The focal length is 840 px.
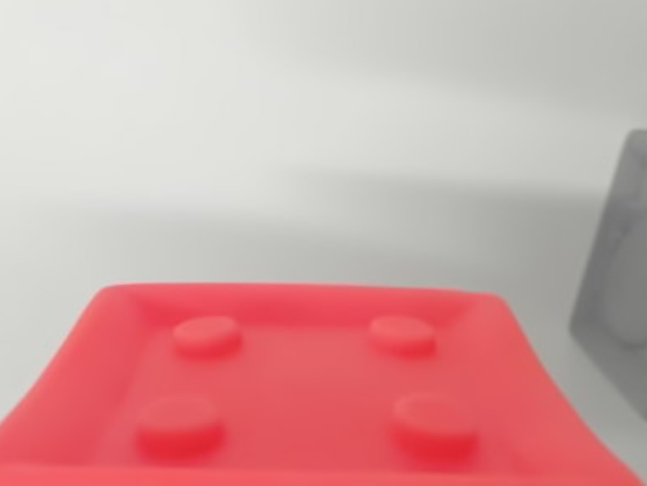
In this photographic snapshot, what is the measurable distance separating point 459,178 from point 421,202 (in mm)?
11

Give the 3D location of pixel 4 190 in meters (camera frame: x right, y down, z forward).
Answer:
(-0.079, -0.013, 0.208)

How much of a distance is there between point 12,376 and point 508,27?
0.499ft

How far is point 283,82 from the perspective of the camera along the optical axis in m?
0.203

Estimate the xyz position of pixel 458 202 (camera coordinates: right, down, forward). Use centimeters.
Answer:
(3.3, -1.0, 21.1)

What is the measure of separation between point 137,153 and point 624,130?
11.8 cm

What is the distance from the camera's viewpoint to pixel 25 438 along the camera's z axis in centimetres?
7.1

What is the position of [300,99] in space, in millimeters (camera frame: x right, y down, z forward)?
(-6, -34, 204)

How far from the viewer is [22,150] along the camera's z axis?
206mm

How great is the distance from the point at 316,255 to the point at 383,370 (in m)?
0.125

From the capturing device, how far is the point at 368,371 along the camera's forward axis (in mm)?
88

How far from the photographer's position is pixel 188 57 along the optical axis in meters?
0.202

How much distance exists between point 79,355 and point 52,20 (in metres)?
0.134

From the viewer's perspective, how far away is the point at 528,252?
214mm

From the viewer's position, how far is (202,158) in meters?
0.207

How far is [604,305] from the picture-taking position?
0.648ft

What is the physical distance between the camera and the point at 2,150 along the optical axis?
20.6 cm

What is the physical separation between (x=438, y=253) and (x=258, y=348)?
0.126m
